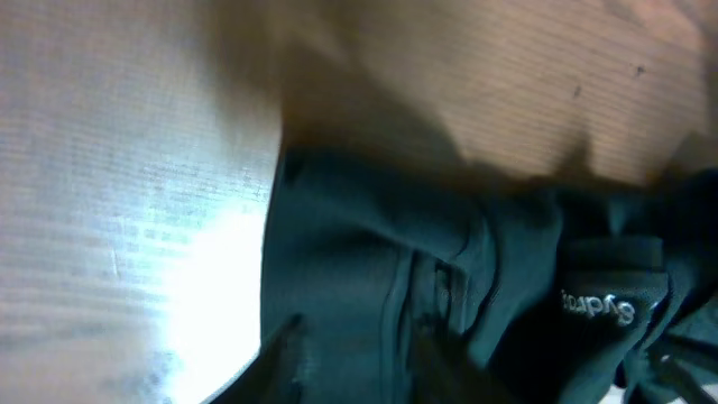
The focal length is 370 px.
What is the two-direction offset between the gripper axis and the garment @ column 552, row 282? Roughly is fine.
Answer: Go 0.11 m right and 0.06 m down.
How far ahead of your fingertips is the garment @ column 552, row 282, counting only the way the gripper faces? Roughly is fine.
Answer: 0.09 m along the approach axis.
